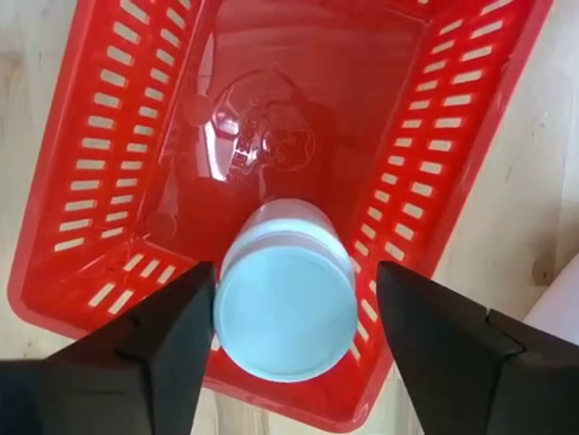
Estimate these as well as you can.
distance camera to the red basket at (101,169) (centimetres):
13
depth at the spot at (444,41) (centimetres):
14
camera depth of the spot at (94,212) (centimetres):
13
